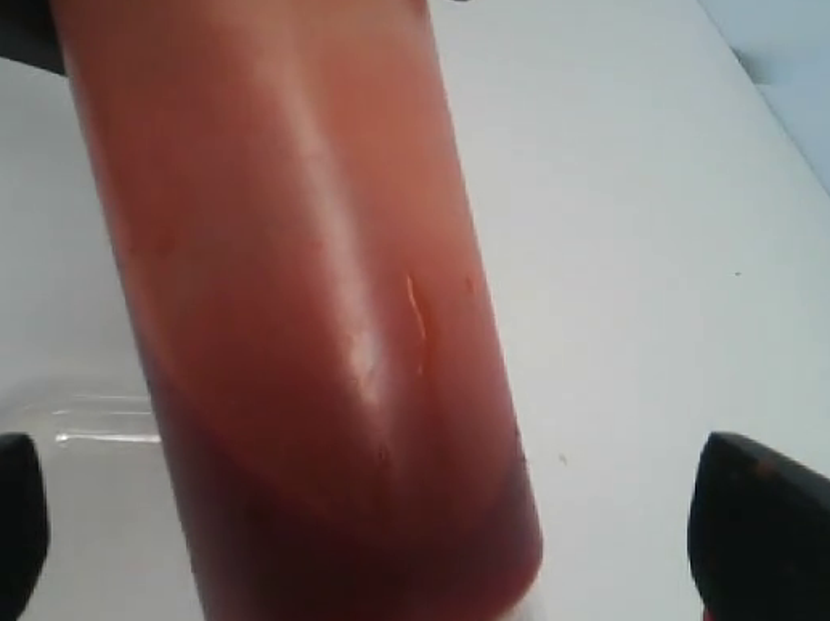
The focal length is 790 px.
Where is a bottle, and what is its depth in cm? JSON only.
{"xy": [262, 97], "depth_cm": 12.6}
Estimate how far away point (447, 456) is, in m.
0.134
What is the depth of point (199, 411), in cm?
13.7
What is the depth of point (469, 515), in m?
0.136
